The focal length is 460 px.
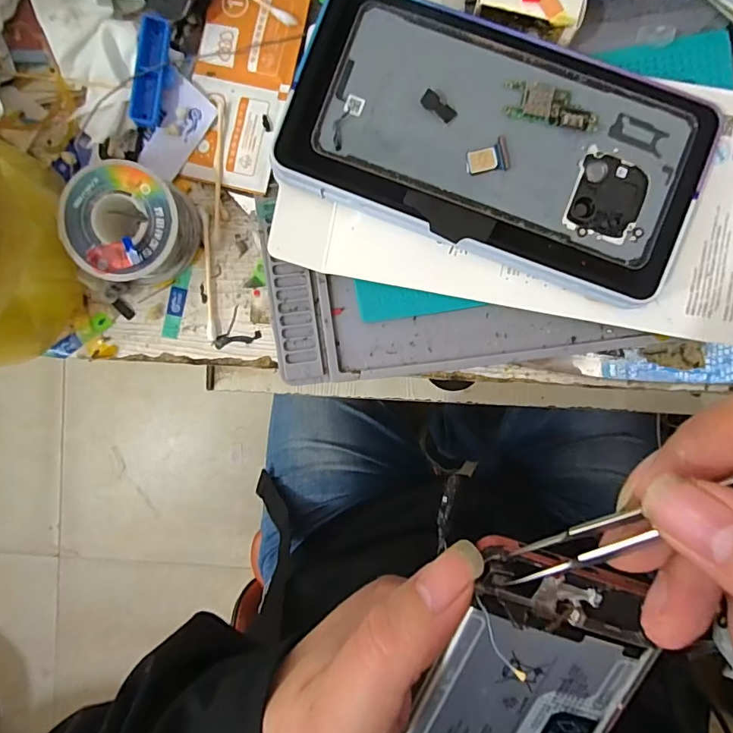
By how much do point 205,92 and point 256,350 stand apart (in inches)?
5.29

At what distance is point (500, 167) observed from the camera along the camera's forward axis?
203 millimetres

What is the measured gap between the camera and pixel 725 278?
0.218m

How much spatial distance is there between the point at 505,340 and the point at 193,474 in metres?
0.937

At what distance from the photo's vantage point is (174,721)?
0.580ft

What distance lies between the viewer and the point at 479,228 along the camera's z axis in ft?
0.669

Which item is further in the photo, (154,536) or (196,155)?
(154,536)

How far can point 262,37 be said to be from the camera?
21.9 cm

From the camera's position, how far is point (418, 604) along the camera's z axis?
0.142 meters

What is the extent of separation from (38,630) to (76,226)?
1.230 m

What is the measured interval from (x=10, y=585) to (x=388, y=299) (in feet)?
4.116

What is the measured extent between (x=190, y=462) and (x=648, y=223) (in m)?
0.998

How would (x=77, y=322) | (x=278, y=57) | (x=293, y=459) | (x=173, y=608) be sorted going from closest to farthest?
(x=278, y=57) < (x=77, y=322) < (x=293, y=459) < (x=173, y=608)

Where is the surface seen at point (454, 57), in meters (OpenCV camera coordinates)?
(0.040, -0.141, 0.202)

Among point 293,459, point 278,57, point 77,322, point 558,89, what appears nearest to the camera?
point 558,89

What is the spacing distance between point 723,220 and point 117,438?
42.96 inches

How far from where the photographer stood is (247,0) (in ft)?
0.714

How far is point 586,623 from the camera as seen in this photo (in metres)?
0.162

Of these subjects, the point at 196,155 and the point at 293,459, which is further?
the point at 293,459

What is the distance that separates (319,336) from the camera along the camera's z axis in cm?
23.7

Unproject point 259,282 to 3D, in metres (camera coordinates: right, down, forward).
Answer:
(-0.056, -0.044, 0.240)

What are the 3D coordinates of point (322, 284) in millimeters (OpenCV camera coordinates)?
(-22, -42, 230)

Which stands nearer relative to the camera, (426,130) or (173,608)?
(426,130)
